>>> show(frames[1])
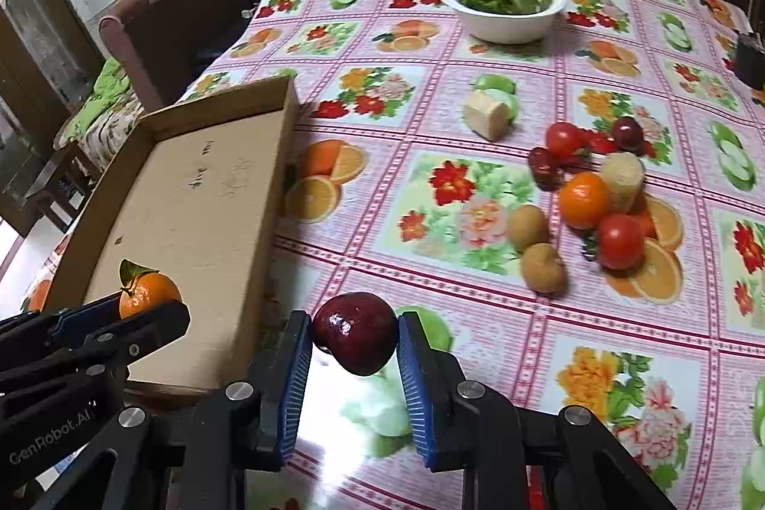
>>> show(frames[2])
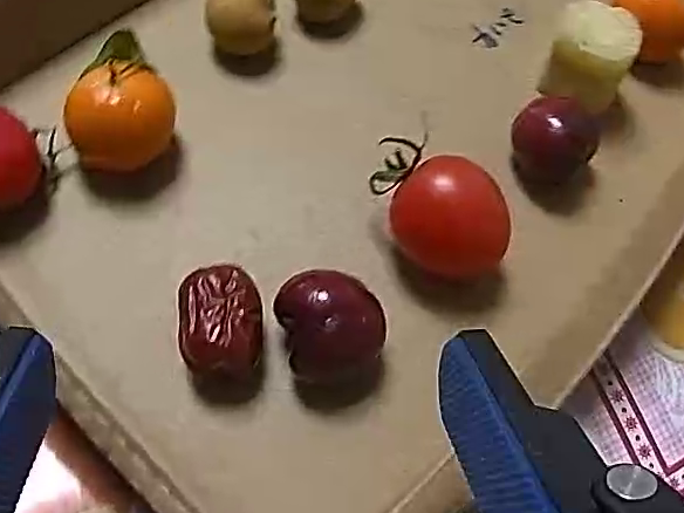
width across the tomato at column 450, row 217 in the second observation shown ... 3.4 cm.
